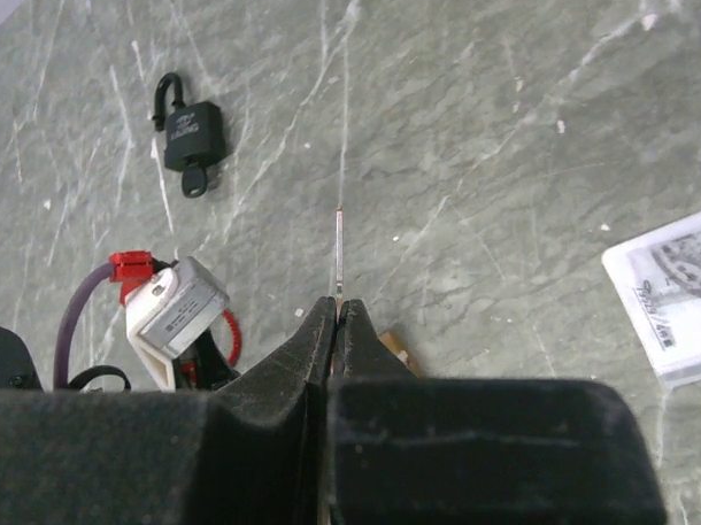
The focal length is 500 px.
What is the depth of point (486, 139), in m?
0.33
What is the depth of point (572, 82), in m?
0.31
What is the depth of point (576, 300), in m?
0.30
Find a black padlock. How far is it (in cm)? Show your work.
Location: (195, 151)
Endpoints: (166, 138), (222, 125)
Size in pixels = √((222 − 166)² + (138 − 125)²) = 57 px
Physical size ≈ 5.2 cm
Distance = focal length × physical size ÷ size in pixels = 500 × 5.2 ÷ 57 = 45.6 cm
